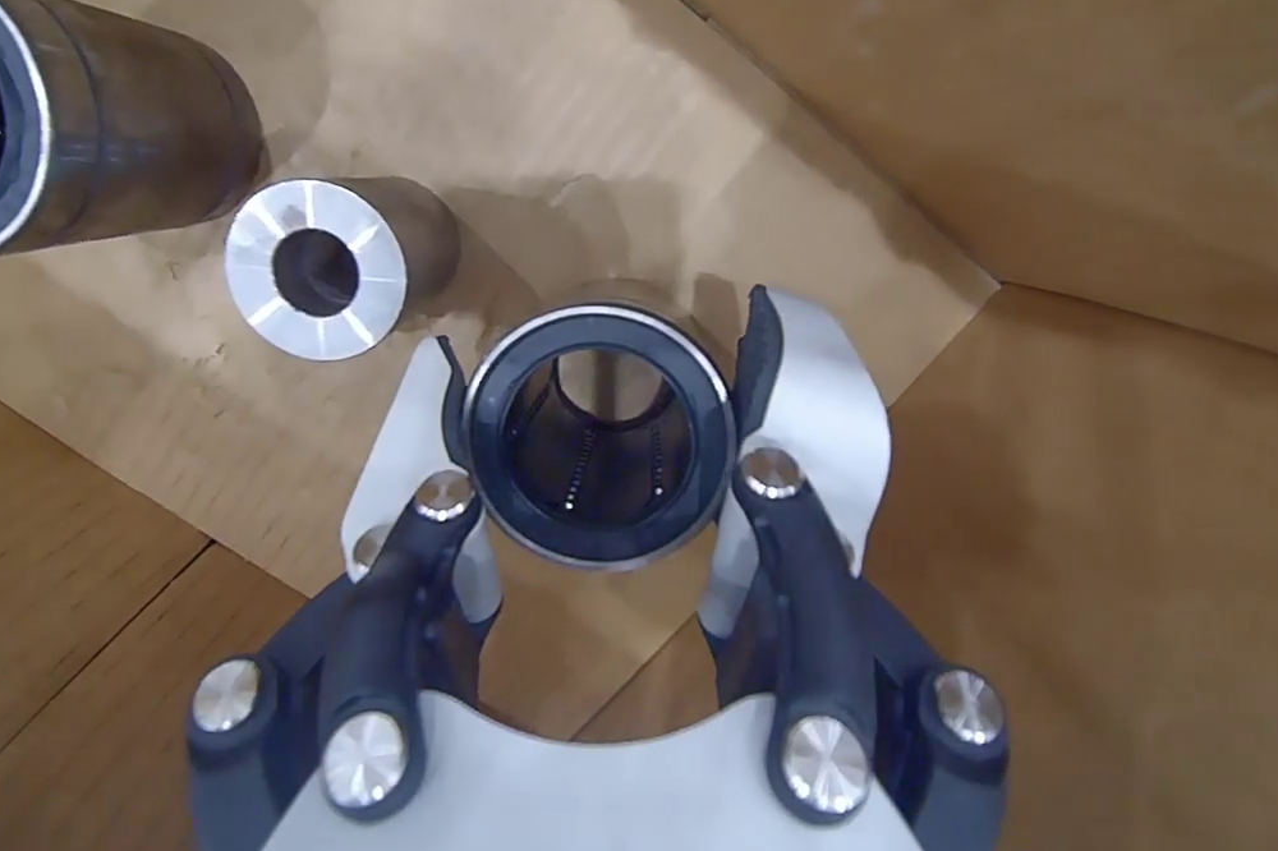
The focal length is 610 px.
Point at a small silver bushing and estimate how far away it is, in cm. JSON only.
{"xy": [315, 288], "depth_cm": 13.3}
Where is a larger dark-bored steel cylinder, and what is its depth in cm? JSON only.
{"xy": [17, 113], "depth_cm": 9.6}
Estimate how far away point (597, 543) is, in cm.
10.6
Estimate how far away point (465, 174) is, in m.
0.166
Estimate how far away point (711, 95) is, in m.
0.160
